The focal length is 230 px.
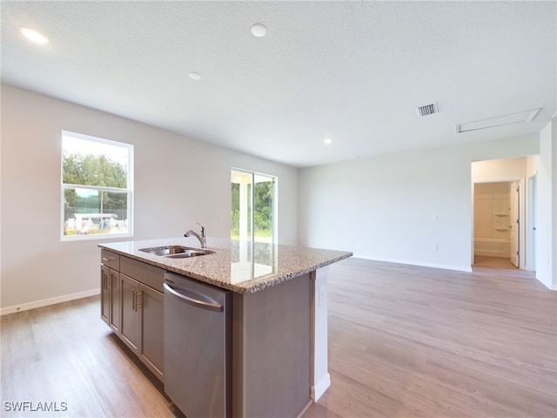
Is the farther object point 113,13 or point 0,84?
point 0,84

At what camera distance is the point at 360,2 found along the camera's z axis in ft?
5.41

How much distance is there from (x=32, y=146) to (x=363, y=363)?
175 inches

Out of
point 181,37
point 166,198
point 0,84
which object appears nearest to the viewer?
point 181,37

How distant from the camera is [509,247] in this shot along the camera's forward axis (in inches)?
260

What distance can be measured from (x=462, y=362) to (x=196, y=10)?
350cm

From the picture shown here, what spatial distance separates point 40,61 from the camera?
2326mm

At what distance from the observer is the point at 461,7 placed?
5.51ft

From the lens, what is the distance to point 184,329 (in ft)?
4.27

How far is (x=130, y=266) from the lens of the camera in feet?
6.24

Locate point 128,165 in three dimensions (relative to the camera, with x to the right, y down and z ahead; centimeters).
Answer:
(-250, -73, 387)

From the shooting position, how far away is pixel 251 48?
211 cm

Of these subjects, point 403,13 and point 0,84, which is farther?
point 0,84

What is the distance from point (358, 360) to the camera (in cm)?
199

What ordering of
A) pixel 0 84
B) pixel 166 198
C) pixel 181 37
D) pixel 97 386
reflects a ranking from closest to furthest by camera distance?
pixel 97 386
pixel 181 37
pixel 0 84
pixel 166 198

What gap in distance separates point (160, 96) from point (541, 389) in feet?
14.9

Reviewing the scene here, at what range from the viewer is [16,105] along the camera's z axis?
9.27ft

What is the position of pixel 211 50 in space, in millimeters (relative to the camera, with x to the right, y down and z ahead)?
(-610, -1455, 2131)

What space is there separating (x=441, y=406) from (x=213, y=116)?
4001mm

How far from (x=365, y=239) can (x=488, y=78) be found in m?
4.45

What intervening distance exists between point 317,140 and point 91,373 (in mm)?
4615

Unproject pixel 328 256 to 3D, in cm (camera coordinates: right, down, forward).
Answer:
(36, 34, 165)

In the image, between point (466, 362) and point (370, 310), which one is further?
point (370, 310)
